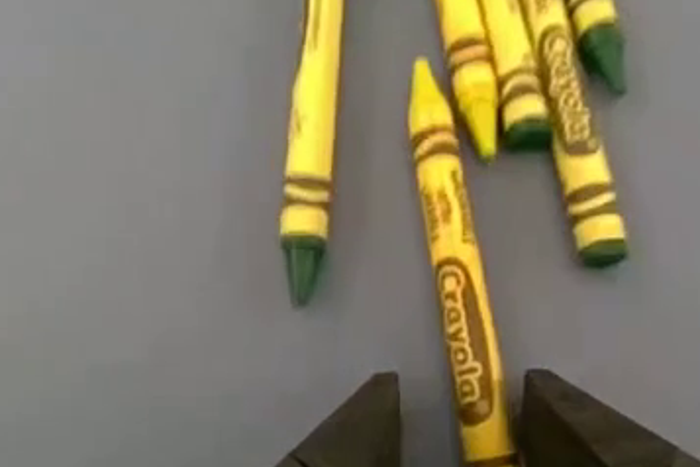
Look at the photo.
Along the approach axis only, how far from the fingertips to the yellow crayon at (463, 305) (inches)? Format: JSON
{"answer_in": 0.3}
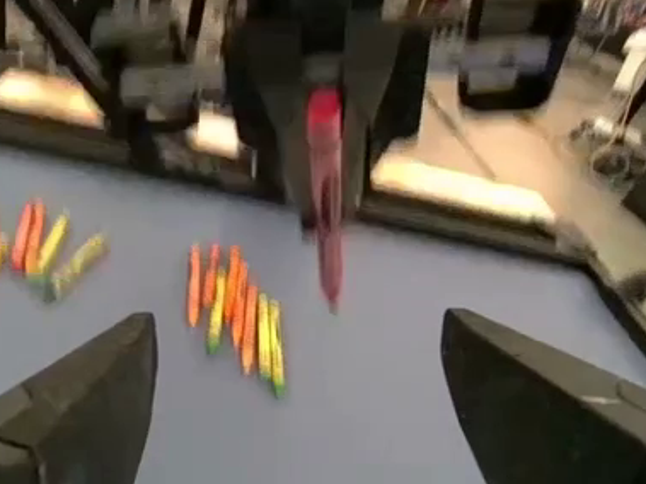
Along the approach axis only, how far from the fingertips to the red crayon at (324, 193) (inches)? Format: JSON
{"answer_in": 2.6}
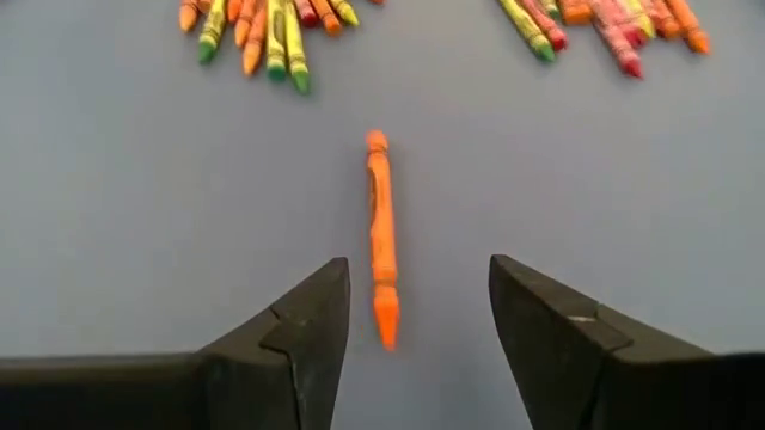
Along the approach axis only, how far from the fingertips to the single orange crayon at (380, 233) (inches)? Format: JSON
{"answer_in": 1.5}
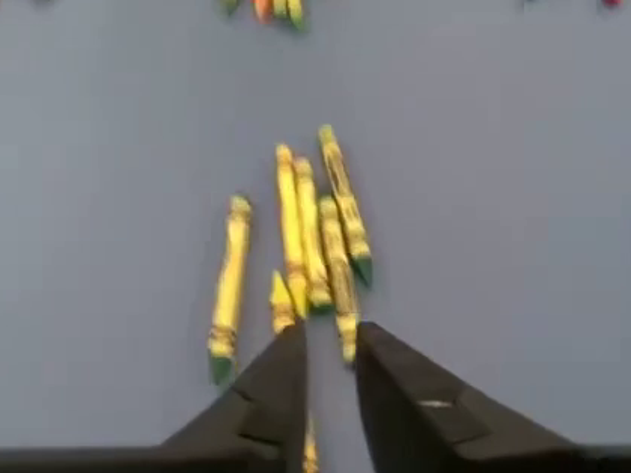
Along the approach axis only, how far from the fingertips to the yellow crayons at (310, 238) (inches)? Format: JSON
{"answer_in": 4.4}
